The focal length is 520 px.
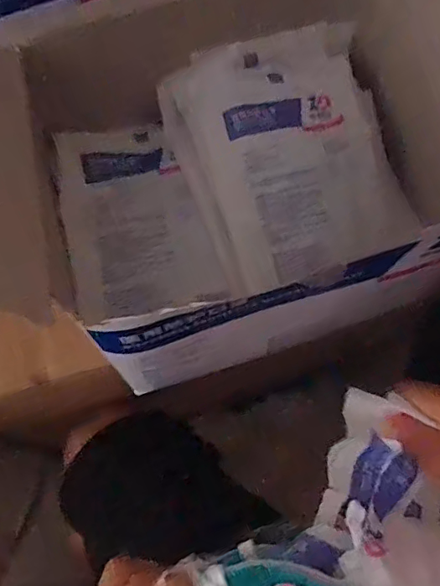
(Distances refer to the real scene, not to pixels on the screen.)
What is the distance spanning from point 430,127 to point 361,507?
0.915 ft

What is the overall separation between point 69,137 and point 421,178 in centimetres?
27.4

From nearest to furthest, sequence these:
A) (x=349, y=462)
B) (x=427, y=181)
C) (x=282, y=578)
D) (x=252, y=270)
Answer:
(x=282, y=578) < (x=349, y=462) < (x=252, y=270) < (x=427, y=181)

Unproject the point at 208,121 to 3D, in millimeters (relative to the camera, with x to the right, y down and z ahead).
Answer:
(-8, -126, 381)

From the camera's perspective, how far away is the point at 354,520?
0.901 feet

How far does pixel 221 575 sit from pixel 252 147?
0.268m

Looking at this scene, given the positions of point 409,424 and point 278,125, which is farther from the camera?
point 278,125

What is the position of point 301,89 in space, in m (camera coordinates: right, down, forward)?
(0.061, -0.151, 0.383)

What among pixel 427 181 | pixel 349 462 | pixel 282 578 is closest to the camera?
pixel 282 578

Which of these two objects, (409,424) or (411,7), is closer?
(409,424)

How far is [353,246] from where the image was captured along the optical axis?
37.2 cm

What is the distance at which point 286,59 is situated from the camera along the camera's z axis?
38.5 centimetres

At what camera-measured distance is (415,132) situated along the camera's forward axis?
0.399 metres

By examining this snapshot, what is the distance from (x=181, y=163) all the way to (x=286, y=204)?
0.086m

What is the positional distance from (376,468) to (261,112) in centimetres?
25.1

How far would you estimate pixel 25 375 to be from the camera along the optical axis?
43.5cm

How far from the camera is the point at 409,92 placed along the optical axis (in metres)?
0.387

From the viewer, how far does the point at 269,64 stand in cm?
38.0

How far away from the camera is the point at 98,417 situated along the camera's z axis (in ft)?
1.745

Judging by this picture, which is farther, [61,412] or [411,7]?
[61,412]

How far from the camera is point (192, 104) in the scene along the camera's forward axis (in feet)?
1.268

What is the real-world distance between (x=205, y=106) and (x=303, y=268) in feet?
0.461

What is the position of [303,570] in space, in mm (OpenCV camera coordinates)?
(43, 141, 262)
